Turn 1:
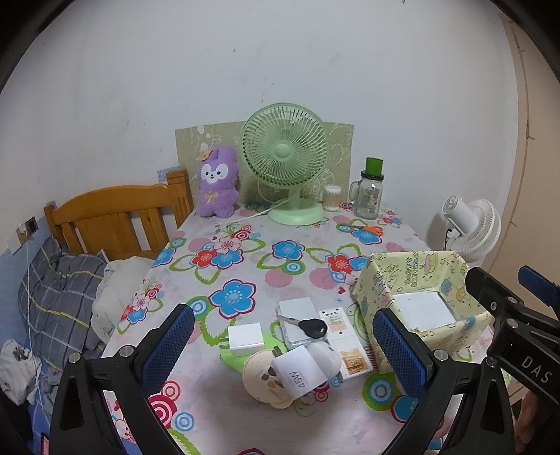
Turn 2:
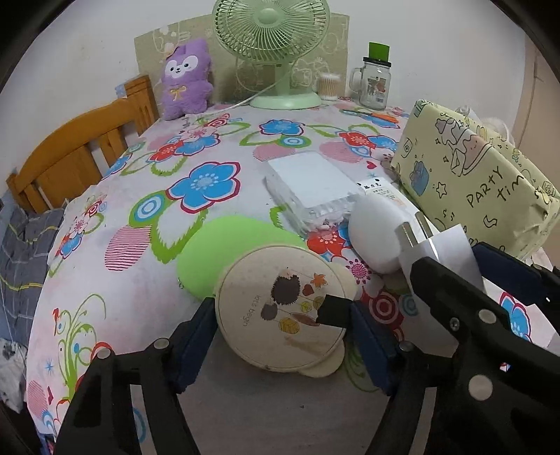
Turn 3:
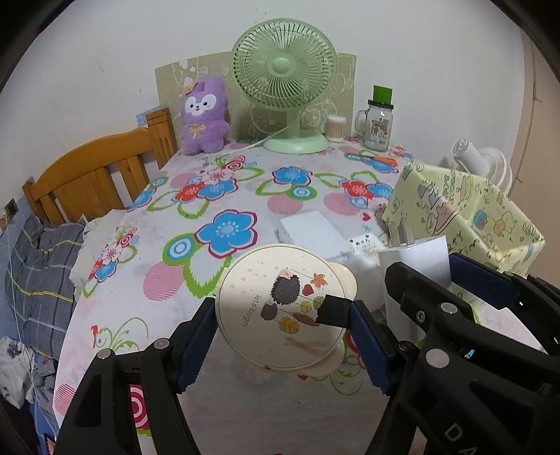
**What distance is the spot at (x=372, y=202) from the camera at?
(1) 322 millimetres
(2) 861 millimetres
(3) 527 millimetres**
1

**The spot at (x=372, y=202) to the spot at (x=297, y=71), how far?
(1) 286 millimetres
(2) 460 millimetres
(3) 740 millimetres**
1

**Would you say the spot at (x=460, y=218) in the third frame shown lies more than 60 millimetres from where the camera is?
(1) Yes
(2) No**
1

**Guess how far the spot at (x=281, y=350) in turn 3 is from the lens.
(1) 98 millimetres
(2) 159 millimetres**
1

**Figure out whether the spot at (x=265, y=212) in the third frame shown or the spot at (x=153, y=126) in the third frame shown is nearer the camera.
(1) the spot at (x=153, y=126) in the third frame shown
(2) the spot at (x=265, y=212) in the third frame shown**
2

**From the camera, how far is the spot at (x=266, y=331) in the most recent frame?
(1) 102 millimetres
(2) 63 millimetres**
1

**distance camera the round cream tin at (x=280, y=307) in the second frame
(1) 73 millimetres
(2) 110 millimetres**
2

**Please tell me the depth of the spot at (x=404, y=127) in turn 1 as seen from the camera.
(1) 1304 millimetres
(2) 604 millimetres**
2

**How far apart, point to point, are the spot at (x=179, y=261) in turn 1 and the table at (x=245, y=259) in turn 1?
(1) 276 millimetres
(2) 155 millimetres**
2

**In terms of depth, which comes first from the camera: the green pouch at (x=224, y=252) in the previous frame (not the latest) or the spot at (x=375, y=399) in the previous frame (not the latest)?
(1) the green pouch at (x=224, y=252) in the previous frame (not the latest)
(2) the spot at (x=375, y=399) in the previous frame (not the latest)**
2

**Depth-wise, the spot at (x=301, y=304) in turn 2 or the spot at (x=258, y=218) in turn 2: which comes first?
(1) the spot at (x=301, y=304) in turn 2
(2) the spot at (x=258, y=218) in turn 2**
1

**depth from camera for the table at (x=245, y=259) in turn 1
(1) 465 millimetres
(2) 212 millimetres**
1

